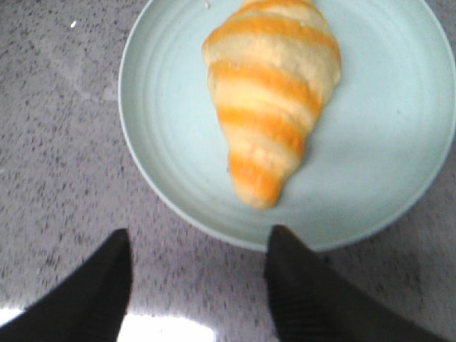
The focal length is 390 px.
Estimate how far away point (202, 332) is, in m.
0.228
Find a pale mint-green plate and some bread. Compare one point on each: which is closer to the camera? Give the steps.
Pale mint-green plate: pixel (380, 140), depth ~ 24.3 cm
Bread: pixel (273, 58), depth ~ 21.6 cm
Depths: 21.6 < 24.3
Closer to the camera: bread
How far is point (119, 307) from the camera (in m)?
0.100
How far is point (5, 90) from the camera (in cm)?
28.2
